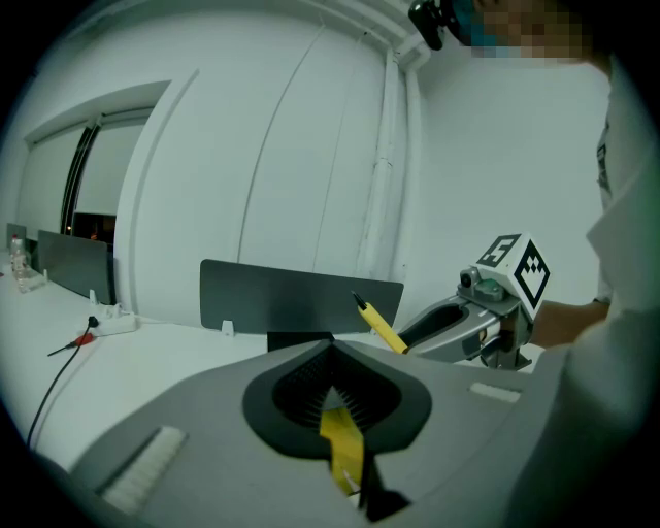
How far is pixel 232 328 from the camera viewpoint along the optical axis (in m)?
0.448

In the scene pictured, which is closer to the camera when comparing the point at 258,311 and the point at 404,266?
the point at 258,311

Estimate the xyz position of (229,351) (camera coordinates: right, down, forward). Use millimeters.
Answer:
(-302, 265, 382)

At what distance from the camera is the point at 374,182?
0.653 meters

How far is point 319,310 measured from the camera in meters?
0.562

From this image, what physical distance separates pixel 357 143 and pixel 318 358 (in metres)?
0.868

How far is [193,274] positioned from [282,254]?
36.3cm

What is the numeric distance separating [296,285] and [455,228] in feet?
2.948

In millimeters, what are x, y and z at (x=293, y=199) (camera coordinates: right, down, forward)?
(-149, -255, 591)

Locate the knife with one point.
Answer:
(381, 324)

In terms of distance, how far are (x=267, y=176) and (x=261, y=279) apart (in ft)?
1.313

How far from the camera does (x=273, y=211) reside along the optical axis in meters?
0.572

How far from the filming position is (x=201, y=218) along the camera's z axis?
470 millimetres

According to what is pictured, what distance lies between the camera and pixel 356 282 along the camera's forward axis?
597mm

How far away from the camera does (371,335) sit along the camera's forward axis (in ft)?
2.173

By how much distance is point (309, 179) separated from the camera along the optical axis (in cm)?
60.3

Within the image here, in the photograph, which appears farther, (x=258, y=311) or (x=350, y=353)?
(x=258, y=311)
